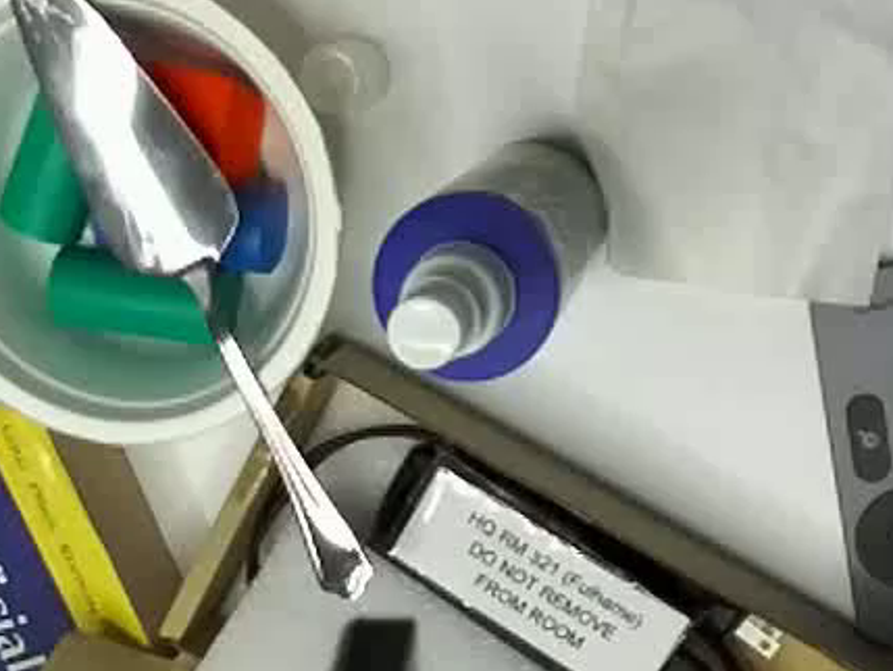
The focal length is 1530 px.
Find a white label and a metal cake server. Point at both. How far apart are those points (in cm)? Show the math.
White label: at (479, 549), depth ~ 53.8 cm
Metal cake server: at (163, 209), depth ~ 48.9 cm
Gap across the image ~ 14.9 cm
Depth gap = 53.8 - 48.9 = 4.9 cm
Straight-line distance = sqrt(gap across the image**2 + depth gap**2) = sqrt(14.9**2 + 4.9**2) = 15.7 cm
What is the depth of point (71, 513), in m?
0.550
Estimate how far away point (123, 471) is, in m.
0.577
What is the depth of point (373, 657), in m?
0.145
